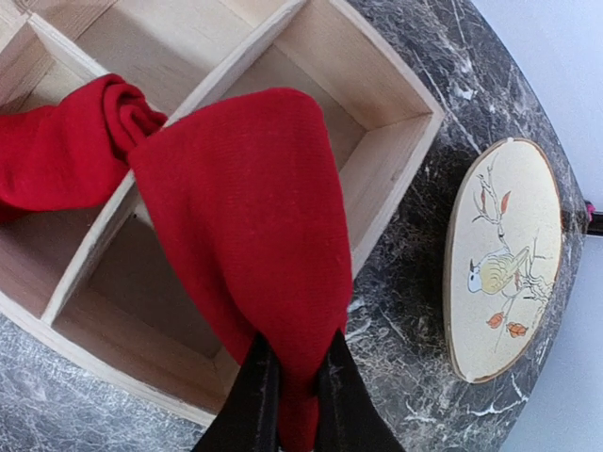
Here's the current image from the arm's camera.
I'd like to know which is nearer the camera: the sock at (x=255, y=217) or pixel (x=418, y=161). the sock at (x=255, y=217)
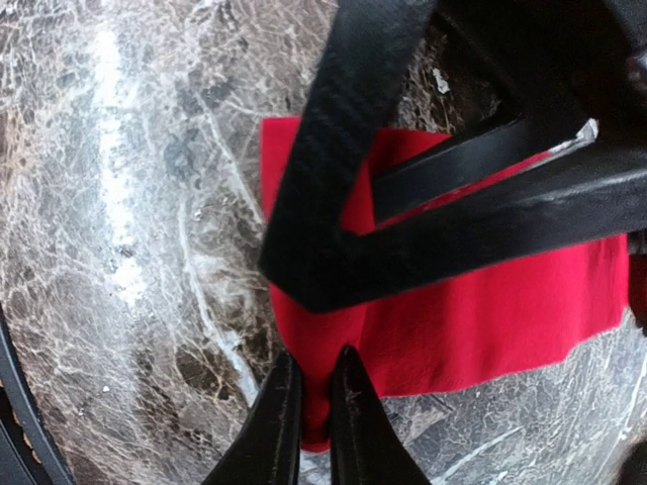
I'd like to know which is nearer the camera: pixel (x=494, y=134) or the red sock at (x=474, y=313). pixel (x=494, y=134)
